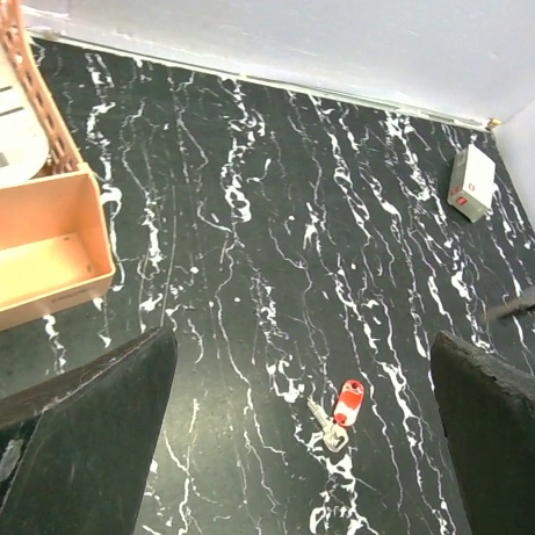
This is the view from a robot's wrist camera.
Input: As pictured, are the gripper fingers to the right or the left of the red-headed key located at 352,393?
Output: left
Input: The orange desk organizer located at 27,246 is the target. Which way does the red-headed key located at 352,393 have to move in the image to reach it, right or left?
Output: left
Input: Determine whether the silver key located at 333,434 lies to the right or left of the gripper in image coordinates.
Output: right
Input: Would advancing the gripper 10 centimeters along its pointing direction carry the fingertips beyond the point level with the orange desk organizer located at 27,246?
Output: no
